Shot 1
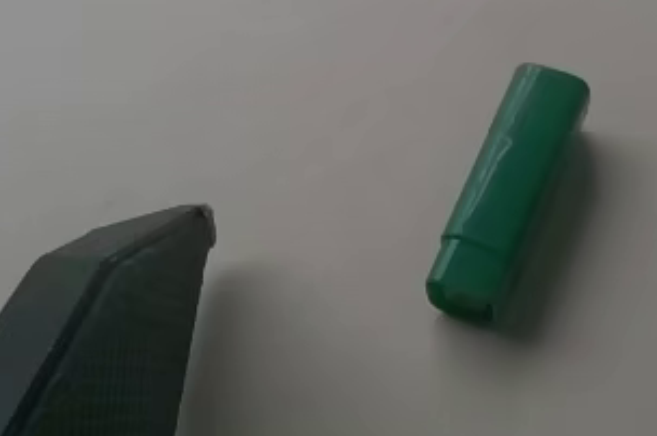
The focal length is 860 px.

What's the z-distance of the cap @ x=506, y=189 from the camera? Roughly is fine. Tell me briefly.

Maybe 99 mm.

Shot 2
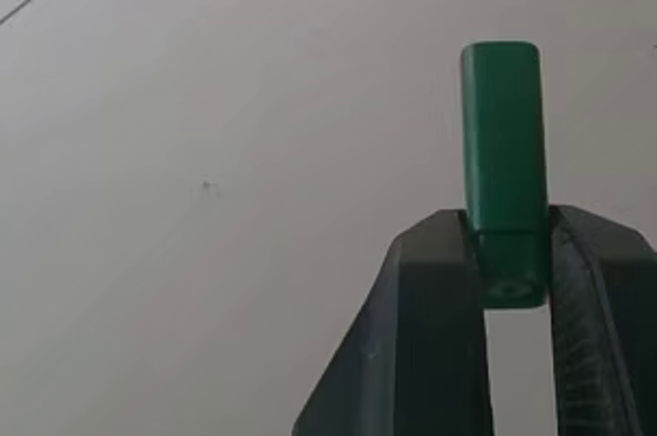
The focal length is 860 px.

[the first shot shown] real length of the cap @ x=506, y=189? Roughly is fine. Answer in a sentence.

I'd guess 33 mm.

